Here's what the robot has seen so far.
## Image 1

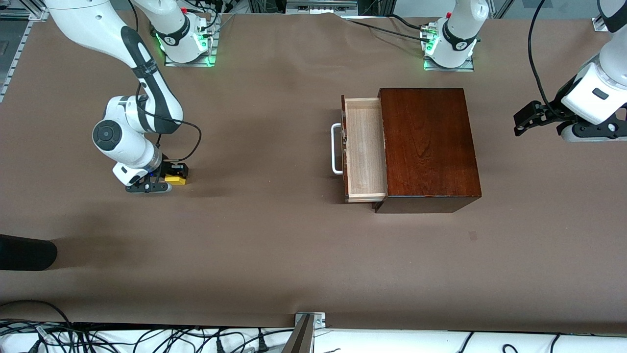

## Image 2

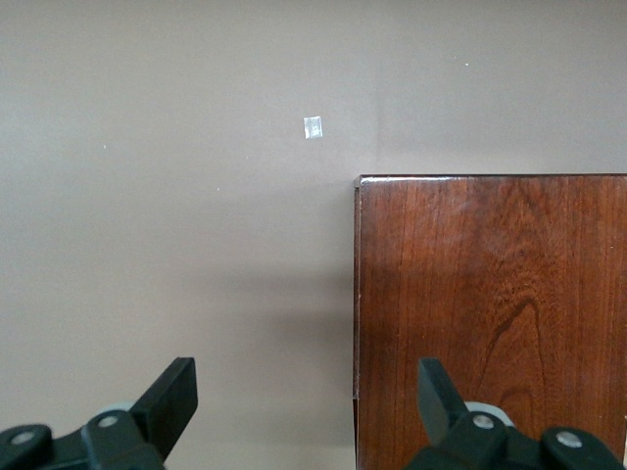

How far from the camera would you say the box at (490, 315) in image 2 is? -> I'd say 35.3 cm.
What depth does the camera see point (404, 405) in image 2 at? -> Depth: 36.9 cm.
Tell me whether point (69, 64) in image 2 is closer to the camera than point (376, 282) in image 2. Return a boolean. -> false
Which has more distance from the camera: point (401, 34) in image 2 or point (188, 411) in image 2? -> The more distant is point (401, 34) in image 2.
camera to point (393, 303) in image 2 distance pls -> Depth: 35.6 cm.
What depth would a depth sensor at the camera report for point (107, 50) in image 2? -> Its depth is about 54.4 cm.
